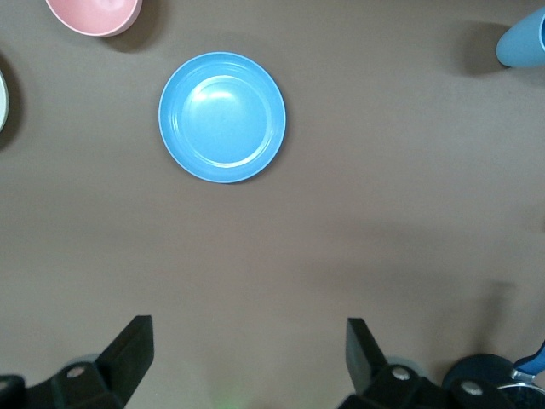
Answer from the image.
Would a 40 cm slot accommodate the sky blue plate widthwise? yes
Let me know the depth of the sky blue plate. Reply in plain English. The image puts the sky blue plate at a depth of 53.3 cm.
